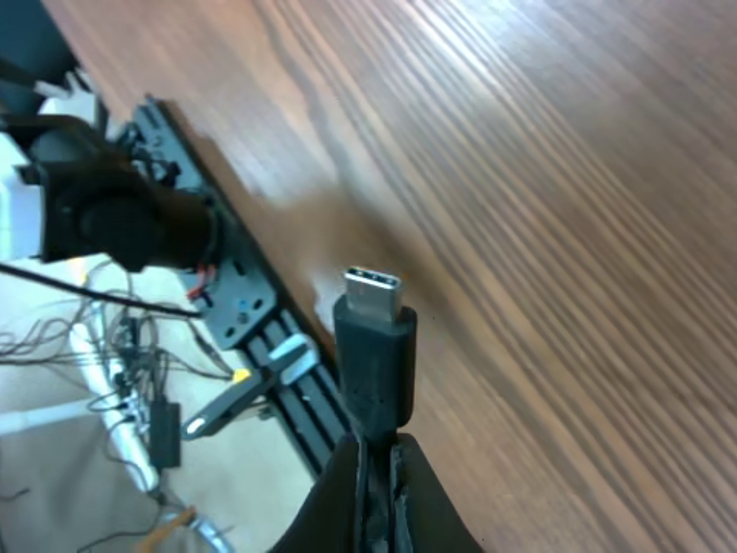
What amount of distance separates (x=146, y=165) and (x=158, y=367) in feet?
4.410

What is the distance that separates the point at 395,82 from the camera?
0.362 meters

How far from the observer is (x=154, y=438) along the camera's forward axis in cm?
155.6

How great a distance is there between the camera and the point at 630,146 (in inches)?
11.45

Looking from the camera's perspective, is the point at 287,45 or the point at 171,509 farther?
the point at 171,509

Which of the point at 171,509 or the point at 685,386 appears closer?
the point at 685,386

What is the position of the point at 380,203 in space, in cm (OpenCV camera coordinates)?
(0.9, -5.3, 36.4)

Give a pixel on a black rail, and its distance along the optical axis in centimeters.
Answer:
(238, 284), 37.8 centimeters

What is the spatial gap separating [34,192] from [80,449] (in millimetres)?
1894

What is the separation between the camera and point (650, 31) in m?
0.289

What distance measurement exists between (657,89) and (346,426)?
290 mm

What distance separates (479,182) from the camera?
1.086 ft

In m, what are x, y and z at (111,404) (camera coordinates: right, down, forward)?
(-0.869, 0.434, 1.694)

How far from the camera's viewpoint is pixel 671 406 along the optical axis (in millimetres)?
275

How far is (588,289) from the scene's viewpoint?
0.976 feet

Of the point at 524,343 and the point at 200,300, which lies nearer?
the point at 524,343

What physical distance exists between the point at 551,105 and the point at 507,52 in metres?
0.049

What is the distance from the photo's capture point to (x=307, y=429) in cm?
36.2
